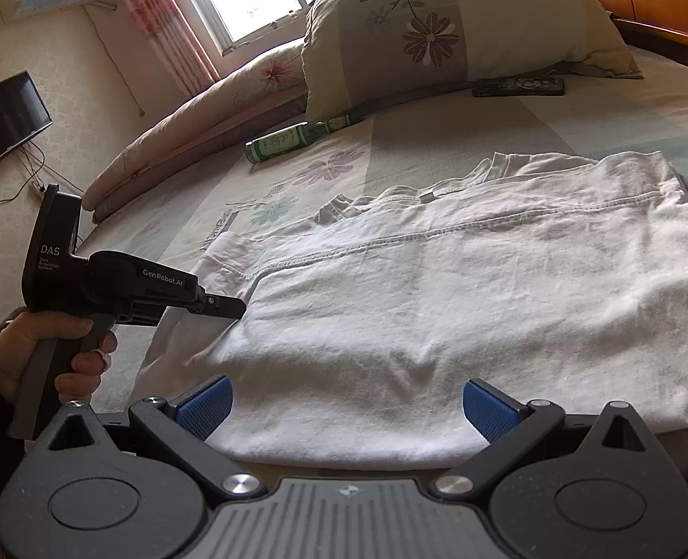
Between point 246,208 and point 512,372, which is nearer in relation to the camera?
point 512,372

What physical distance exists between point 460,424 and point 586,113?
444mm

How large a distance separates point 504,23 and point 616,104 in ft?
0.864

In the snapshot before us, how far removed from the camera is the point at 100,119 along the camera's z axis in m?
1.920

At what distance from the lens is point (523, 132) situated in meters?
0.380

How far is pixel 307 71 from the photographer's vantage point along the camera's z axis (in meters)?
0.680

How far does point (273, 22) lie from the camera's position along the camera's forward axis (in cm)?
214.3

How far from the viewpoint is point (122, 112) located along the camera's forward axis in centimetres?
212.8

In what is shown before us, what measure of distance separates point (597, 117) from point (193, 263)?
0.577 m

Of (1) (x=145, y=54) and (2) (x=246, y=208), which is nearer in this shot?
(2) (x=246, y=208)

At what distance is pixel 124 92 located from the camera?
2143mm

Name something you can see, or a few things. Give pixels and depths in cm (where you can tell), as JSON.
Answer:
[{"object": "pillow", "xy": [458, 26], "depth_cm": 51.1}, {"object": "green bottle", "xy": [289, 140], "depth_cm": 67.1}, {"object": "white shirt", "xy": [458, 293], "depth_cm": 22.5}, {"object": "bed", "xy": [652, 123]}]

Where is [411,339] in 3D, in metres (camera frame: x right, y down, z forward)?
(0.041, 0.036, 0.213)

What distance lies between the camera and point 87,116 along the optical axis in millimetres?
1806

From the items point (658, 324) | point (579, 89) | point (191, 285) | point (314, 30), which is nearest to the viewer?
point (658, 324)

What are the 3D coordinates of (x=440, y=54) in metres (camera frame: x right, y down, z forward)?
(0.172, -0.409, 0.544)

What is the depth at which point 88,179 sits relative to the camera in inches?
71.57

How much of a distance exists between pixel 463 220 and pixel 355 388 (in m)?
0.161
